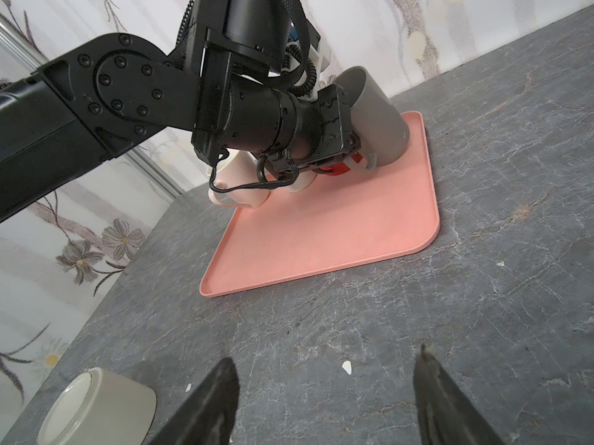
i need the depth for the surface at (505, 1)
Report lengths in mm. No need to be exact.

438 mm

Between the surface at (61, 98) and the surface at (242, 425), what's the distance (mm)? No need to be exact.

298 mm

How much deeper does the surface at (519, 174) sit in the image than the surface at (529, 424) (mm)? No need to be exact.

106 mm

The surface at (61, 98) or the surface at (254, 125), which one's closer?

The surface at (61, 98)

